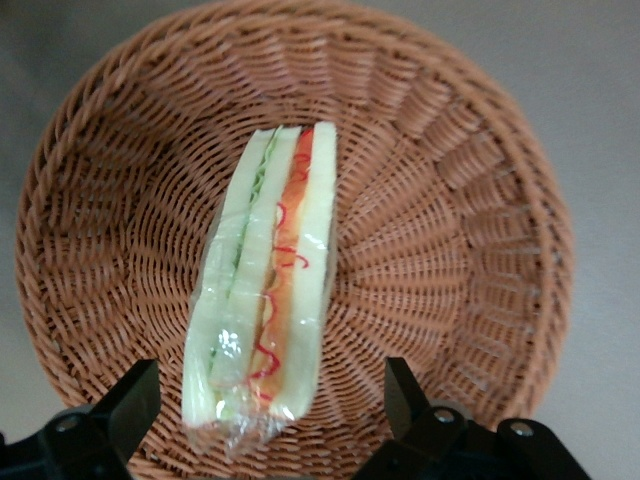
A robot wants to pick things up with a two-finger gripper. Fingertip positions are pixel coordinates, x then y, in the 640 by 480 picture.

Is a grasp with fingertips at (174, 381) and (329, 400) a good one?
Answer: Yes

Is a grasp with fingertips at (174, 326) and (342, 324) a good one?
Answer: Yes

